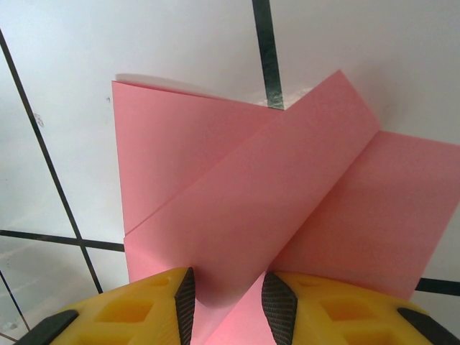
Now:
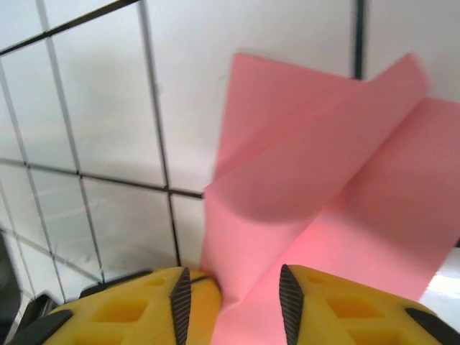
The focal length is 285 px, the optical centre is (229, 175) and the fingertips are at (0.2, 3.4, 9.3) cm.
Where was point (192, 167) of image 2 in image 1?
[98, 218]
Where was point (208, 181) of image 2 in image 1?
[121, 233]
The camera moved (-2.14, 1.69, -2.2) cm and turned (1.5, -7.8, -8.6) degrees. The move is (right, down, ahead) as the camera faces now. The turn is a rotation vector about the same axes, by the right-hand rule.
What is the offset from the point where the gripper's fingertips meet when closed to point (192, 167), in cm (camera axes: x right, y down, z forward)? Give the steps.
In image 1: (98, 218)
Lens distortion: small
Without the rotation = (98, 218) rotated by (-1.5, 7.8, 8.6) degrees = (137, 207)
Shift in x = 137 - 192 = -55 px
Pixels from centre = 137 - 229 = -92 px
Depth = (focal length × move right - pixels from centre × move ahead) / shift = (285 × (-2.14) - (-92) × (-2.2)) / (-55) = (-609.9 - 202.4) / (-55) = -812.3 / (-55) = 14.8 cm
Right of the camera = (x - centre x) × depth / focal length = (192 - 229) × 14.8 / 285 = -1.9 cm
Down from the camera = (y - centre y) × depth / focal length = (167 - 175) × 14.8 / 285 = -0.4 cm
Offset = (right, down, depth) - fingertips = (-1.9, -0.4, 14.8) - (0.2, 3.4, 9.3) = (-2.1, -3.8, 5.5) cm
Between the fingers? no
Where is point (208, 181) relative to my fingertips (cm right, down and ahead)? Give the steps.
In image 1: (121, 233)
Lens distortion: small
Without the rotation = (121, 233) rotated by (-1.5, 7.8, 8.6) degrees = (155, 225)
Shift in x = 155 - 208 = -53 px
Pixels from centre = 155 - 229 = -74 px
Depth = (focal length × move right - pixels from centre × move ahead) / shift = (285 × (-2.14) - (-74) × (-2.2)) / (-53) = (-609.9 - 162.8) / (-53) = -772.7 / (-53) = 14.6 cm
Right of the camera = (x - centre x) × depth / focal length = (208 - 229) × 14.6 / 285 = -1.1 cm
Down from the camera = (y - centre y) × depth / focal length = (181 - 175) × 14.6 / 285 = 0.3 cm
Offset = (right, down, depth) - fingertips = (-1.1, 0.3, 14.6) - (0.2, 3.4, 9.3) = (-1.3, -3.1, 5.3) cm
Between the fingers? no
